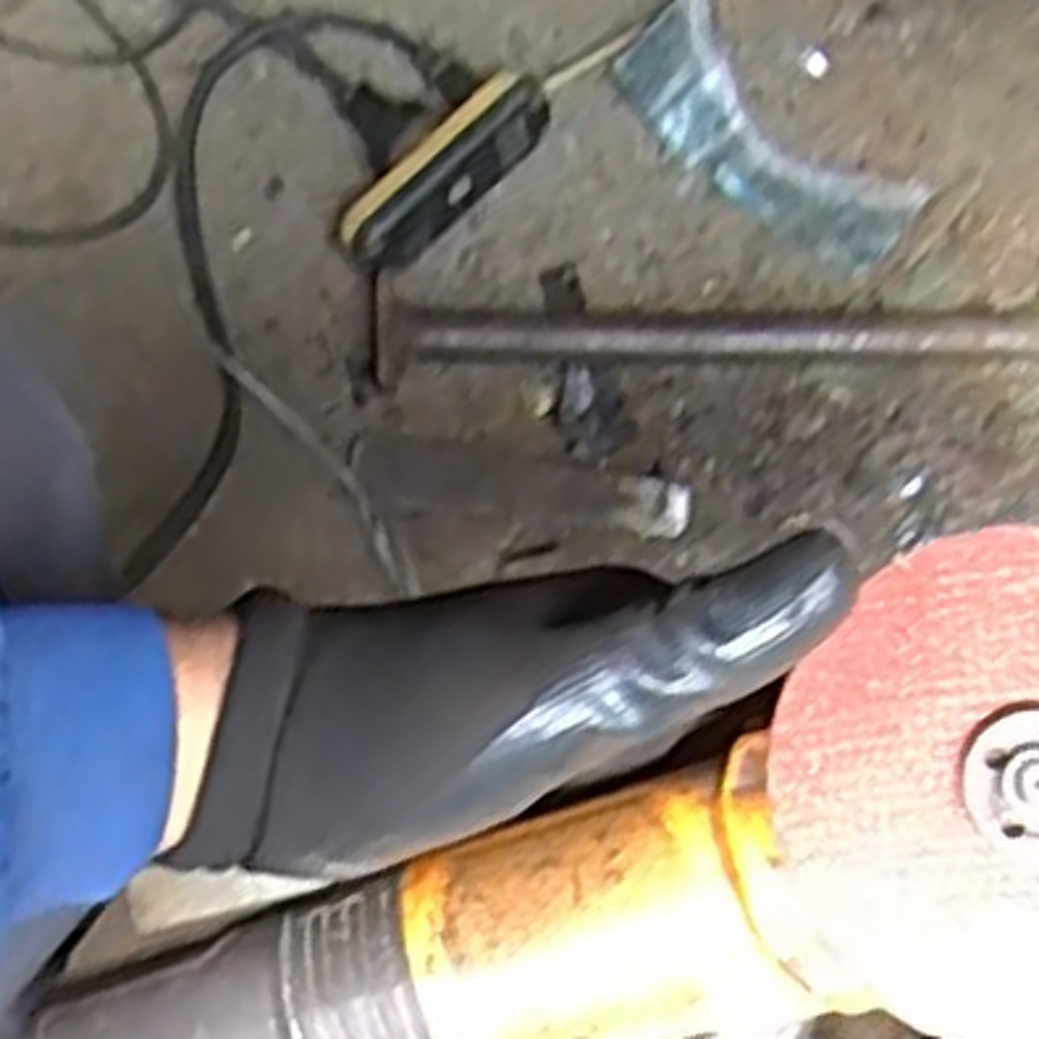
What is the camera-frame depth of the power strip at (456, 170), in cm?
71.7
